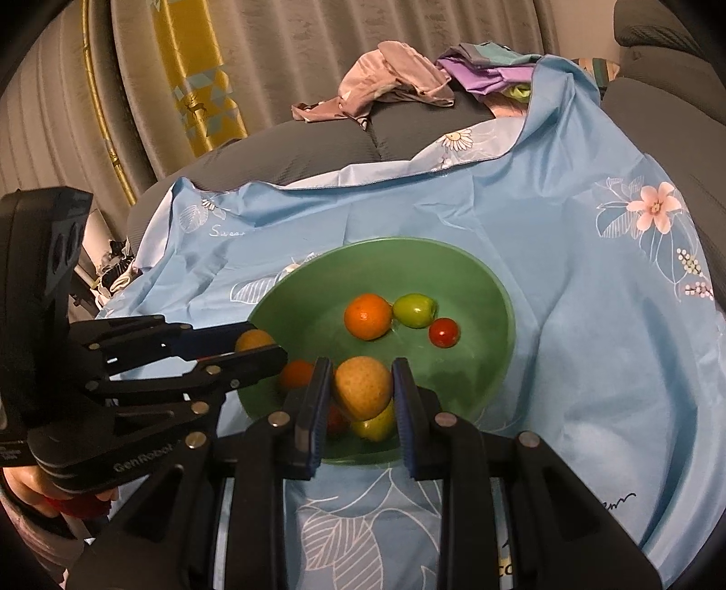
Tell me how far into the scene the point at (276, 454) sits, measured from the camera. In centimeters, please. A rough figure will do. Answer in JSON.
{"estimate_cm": 6}
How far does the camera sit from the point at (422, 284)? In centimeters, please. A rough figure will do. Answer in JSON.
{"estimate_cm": 27}
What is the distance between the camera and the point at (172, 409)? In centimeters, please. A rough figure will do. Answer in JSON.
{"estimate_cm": 8}
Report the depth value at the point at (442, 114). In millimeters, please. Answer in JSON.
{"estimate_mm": 478}
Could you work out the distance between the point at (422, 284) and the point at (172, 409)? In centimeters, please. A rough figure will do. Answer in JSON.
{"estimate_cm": 23}
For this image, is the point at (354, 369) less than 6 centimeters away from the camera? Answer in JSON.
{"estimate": false}
